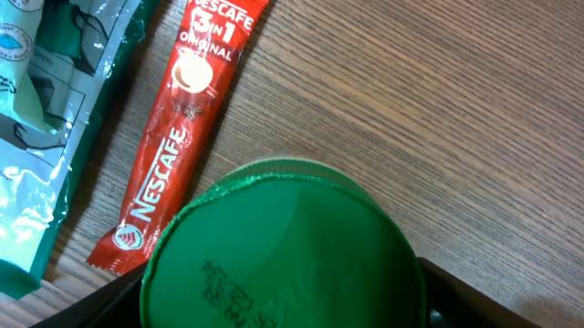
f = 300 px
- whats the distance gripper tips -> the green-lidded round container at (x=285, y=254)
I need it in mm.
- About 33 mm straight-line.
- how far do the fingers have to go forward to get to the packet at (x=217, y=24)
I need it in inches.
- Looks like 2.9 in.
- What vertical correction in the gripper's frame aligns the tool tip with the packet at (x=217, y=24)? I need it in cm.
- Go 7.3 cm up.
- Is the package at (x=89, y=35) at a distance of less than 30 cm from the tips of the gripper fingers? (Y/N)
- Y.
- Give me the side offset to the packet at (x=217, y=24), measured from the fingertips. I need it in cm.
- Should be 3.2 cm left.
